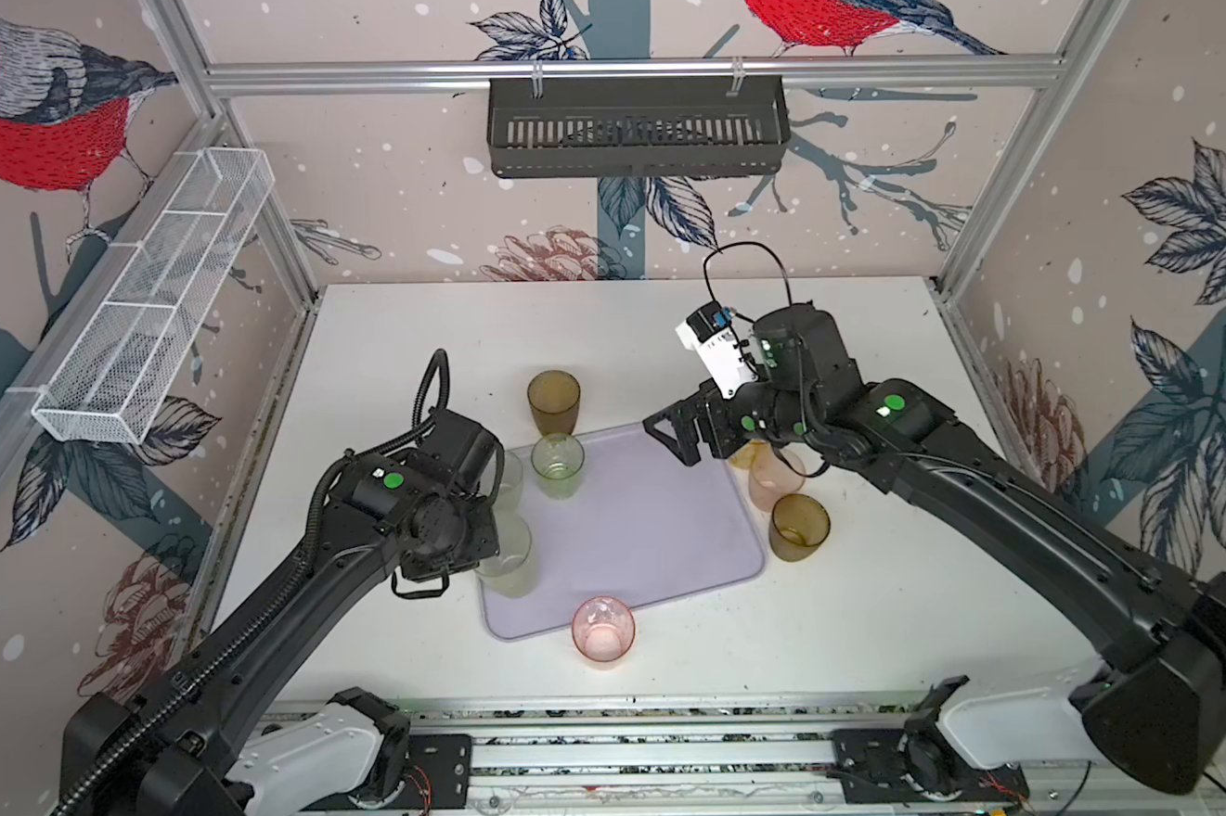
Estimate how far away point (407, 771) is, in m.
0.74
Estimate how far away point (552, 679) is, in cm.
82.0
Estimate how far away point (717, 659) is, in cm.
82.9
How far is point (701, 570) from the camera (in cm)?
88.9
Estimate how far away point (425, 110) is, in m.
1.01
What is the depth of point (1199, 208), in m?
0.73
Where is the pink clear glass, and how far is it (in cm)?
(603, 631), 83.8 cm
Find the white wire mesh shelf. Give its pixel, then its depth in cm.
(113, 378), 71.5 cm
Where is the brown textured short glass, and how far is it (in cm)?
(798, 525), 89.9 cm
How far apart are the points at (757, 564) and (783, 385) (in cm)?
39.9
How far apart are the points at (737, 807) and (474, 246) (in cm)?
90.8
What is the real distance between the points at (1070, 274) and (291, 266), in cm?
122.3
